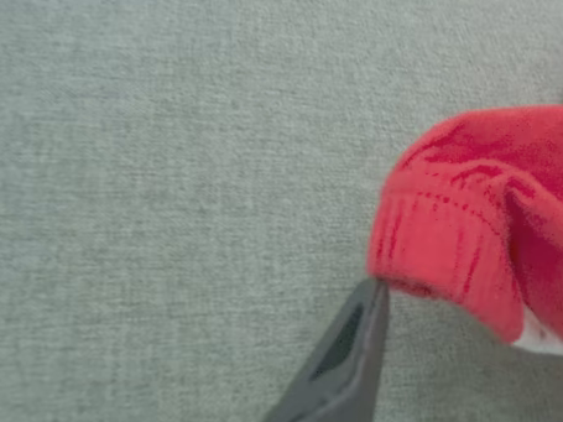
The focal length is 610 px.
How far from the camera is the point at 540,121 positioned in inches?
4.65

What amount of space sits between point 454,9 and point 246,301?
164 millimetres

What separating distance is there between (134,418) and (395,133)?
4.50 inches

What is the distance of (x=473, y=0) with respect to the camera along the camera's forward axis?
260 millimetres

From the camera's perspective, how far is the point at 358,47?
0.740 ft

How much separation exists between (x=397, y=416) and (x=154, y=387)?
0.056 meters

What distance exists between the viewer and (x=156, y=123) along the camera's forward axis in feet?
0.633

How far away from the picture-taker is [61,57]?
20.7cm

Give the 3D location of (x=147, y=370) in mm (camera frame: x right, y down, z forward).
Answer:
(-29, 36, 147)

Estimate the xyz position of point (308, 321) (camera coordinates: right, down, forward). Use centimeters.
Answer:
(0.7, 2.8, 15.6)

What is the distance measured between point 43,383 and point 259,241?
0.192ft

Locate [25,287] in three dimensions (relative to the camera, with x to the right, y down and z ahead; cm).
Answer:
(-5.6, 1.8, 15.8)

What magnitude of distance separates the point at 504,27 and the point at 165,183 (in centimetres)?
15.8

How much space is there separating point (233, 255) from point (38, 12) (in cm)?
10.7

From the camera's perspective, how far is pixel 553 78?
228mm

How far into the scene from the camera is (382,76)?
0.710 feet

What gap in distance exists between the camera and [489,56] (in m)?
0.231

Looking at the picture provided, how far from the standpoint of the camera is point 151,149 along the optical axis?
0.186 metres
